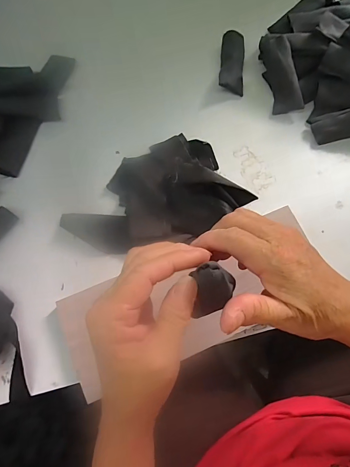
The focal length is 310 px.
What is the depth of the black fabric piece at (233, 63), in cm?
48.8
